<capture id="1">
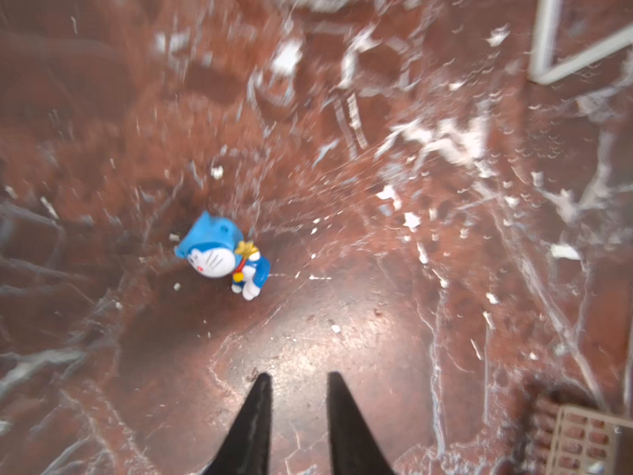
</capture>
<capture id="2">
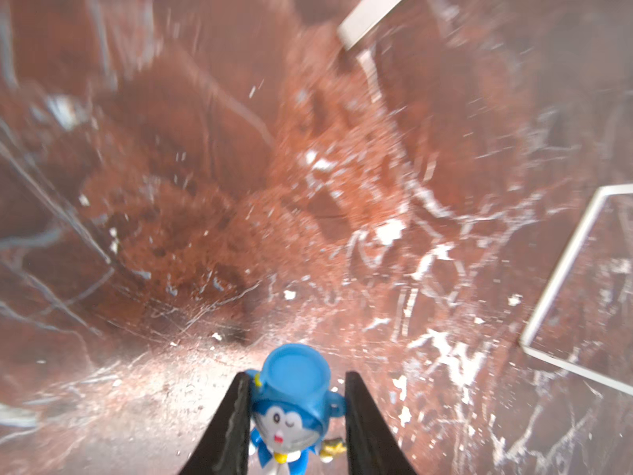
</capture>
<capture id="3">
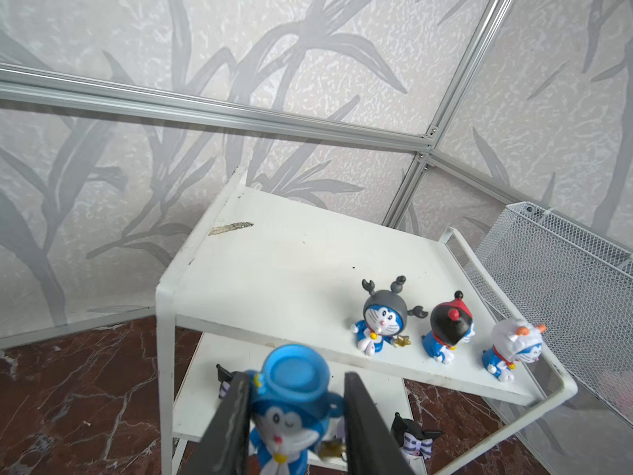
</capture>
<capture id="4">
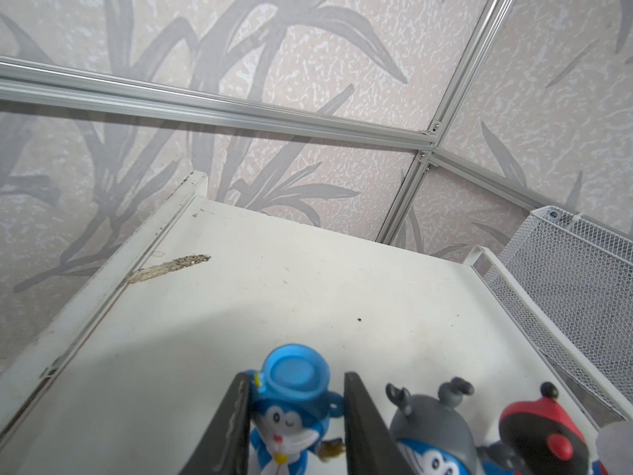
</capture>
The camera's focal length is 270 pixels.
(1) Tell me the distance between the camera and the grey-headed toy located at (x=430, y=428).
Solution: About 9.4 cm.
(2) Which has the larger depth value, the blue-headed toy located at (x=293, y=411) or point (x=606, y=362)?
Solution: Point (x=606, y=362).
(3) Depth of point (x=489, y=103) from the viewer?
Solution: About 56.8 cm.
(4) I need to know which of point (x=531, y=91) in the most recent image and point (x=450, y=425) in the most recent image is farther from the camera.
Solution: Point (x=531, y=91) in the most recent image.
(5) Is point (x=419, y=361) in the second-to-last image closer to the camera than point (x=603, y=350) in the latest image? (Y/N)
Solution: Y.
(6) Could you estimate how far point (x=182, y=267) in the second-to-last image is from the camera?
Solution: About 16.9 cm.
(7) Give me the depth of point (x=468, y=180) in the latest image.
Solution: About 61.3 cm.
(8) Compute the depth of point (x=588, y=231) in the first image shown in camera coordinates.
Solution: About 22.3 cm.
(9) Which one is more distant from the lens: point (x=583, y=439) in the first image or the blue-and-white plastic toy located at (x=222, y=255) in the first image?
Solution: Point (x=583, y=439) in the first image.
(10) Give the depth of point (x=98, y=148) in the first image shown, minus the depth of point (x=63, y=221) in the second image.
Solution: 3.5 cm.
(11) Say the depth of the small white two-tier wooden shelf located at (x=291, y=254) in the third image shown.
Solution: About 25.6 cm.
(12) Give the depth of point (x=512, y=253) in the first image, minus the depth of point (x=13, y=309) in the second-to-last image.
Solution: -20.5 cm.
